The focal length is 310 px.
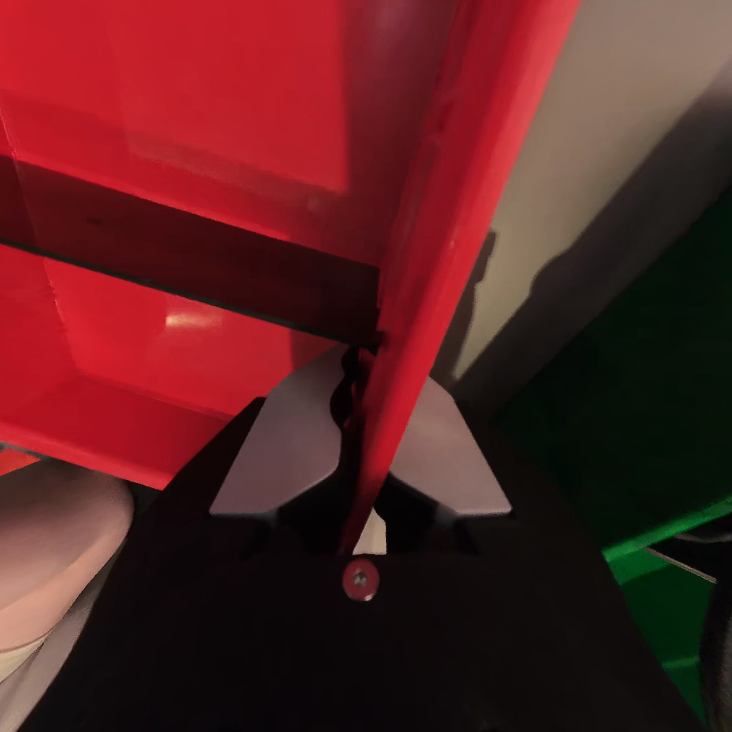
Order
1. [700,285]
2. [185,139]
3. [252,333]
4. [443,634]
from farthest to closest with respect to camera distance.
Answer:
[252,333] > [185,139] > [700,285] > [443,634]

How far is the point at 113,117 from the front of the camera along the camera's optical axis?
5.06 inches

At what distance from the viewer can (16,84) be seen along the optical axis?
12.8cm

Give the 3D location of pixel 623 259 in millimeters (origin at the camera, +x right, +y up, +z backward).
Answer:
(111, 46, -132)

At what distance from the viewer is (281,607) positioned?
0.154ft

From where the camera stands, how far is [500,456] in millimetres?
77

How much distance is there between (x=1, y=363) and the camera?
17.3 cm

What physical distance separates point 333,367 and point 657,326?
0.380 feet

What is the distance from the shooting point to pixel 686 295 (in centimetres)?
10.4

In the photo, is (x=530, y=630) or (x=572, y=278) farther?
(x=572, y=278)

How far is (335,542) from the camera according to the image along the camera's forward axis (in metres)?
0.089

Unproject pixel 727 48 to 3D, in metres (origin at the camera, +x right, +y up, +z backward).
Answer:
(0.113, 0.099, -0.096)

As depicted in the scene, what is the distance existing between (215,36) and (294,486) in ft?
0.505

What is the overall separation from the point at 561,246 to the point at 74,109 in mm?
215

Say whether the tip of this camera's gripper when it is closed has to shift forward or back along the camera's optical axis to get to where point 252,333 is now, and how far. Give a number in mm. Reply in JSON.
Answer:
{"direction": "forward", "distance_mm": 27}

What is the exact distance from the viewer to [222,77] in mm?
115

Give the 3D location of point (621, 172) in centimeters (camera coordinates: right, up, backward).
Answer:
(9.7, 7.4, -11.7)

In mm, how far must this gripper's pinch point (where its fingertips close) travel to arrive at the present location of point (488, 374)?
79

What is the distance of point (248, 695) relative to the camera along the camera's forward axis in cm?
3.9

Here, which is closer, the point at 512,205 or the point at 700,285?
the point at 700,285

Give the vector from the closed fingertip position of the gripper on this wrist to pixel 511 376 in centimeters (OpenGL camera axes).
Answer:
(8.4, -1.3, -2.9)

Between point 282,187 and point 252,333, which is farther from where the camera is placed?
point 252,333

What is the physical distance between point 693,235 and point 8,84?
282mm

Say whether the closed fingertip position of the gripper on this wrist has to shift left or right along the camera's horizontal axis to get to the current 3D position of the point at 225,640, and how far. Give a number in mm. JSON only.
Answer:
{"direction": "left", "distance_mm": 19}

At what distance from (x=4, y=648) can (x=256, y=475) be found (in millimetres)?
375

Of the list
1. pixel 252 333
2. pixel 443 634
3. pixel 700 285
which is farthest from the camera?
pixel 252 333
